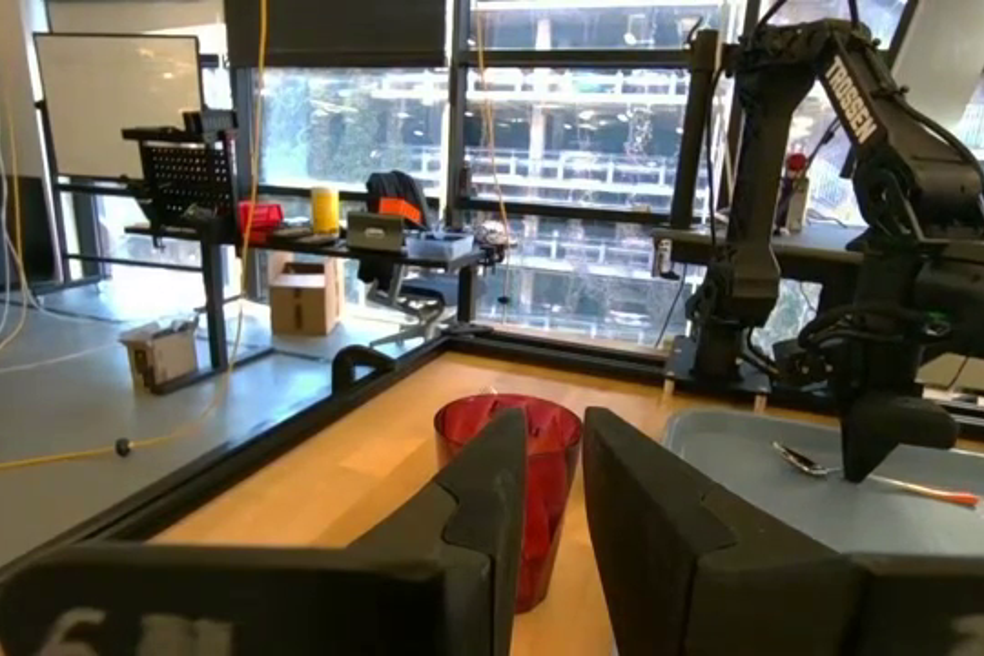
Q: How far away from the fingertips is the dark-red cup?
A: ~27.7 cm
